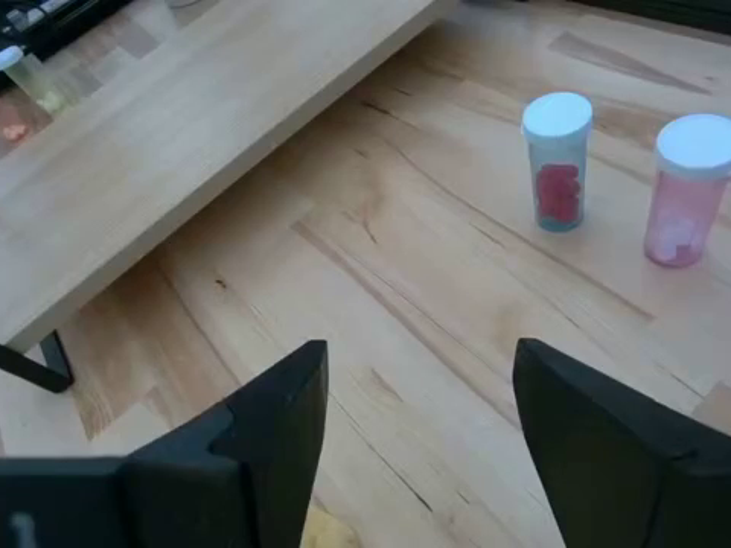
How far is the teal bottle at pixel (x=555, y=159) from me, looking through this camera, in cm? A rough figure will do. roughly 20cm
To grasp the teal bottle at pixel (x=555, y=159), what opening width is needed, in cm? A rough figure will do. roughly 2cm
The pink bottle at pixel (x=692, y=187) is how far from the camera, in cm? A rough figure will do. roughly 17cm
